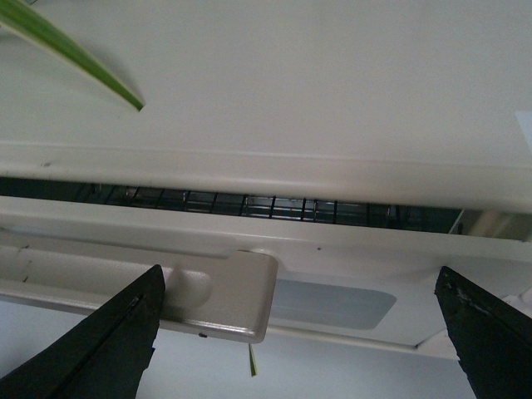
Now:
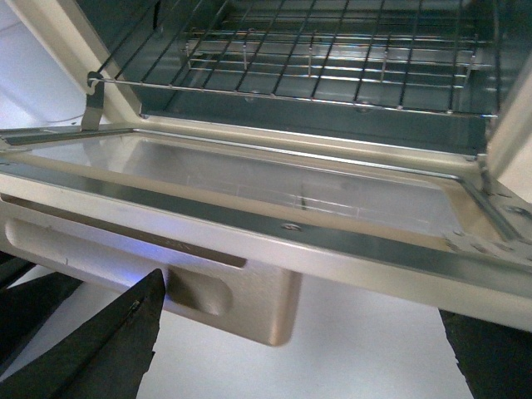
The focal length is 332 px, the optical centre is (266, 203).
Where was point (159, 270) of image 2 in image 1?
on the gripper
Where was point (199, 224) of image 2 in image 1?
moved
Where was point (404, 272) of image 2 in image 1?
moved
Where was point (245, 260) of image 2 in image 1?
moved
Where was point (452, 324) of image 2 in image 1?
on the gripper
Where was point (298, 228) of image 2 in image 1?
moved
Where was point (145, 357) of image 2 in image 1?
on the gripper
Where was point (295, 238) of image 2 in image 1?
moved
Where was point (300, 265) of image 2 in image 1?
moved
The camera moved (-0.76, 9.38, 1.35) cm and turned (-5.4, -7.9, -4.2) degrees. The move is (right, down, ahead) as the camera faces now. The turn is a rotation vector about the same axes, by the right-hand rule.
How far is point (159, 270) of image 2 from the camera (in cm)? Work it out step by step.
Match in image 1: it moves with the camera, so can't triangulate
Depth ~ 9.5 cm
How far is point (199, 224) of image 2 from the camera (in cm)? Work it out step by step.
Match in image 1: it moved, so can't triangulate
Depth ~ 8.8 cm
